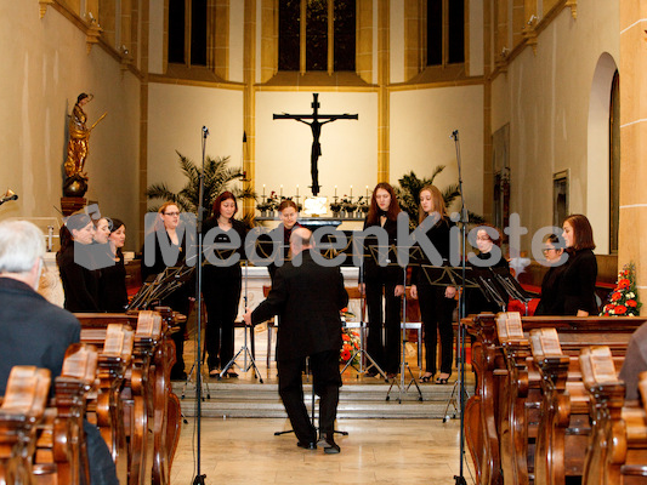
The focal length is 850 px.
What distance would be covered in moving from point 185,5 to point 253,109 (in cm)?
242

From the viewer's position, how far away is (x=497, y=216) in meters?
15.5

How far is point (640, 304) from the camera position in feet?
22.7

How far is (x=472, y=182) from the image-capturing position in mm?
16281

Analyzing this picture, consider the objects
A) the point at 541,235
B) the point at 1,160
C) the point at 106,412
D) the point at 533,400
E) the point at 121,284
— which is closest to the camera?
the point at 106,412

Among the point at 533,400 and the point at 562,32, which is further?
the point at 562,32

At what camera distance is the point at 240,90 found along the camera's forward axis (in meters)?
17.1

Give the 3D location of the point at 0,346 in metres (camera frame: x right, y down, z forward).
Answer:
(-1.03, 0.33, 2.72)

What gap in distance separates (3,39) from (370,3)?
31.0ft

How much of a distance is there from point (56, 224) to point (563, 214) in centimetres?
673

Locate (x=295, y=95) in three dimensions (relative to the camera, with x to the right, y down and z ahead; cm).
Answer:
(-57, -300, 1732)

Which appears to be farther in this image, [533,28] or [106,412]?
[533,28]

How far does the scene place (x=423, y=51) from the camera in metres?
17.1

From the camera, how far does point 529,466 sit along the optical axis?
4163 millimetres

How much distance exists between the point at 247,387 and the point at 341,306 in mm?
1691

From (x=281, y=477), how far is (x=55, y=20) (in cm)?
815

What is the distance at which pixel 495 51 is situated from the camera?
1557 centimetres

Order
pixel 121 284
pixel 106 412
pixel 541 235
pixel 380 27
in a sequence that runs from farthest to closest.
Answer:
pixel 380 27
pixel 541 235
pixel 121 284
pixel 106 412

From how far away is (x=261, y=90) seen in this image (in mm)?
17175

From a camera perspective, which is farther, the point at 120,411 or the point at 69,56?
the point at 69,56

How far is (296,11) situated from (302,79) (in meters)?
1.45

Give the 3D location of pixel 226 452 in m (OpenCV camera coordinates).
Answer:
(-0.65, 1.41, 5.70)

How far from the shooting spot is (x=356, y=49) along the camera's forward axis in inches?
691
